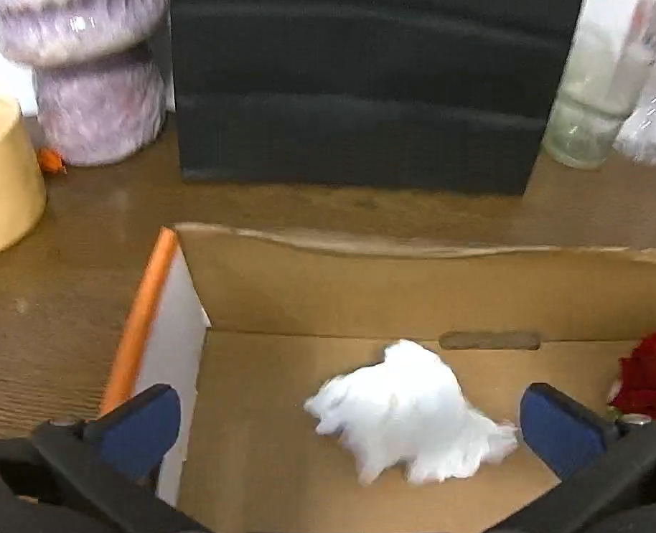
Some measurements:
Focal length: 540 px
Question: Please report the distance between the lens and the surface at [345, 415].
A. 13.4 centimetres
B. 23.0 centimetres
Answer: B

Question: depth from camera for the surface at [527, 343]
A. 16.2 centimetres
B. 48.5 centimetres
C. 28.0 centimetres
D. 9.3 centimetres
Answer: C

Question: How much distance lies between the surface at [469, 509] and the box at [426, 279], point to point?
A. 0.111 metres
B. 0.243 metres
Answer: A

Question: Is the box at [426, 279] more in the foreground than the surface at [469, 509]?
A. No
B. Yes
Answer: A

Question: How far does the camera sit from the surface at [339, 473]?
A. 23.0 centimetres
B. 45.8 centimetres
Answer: A

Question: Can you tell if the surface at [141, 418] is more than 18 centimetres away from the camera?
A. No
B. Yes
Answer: A

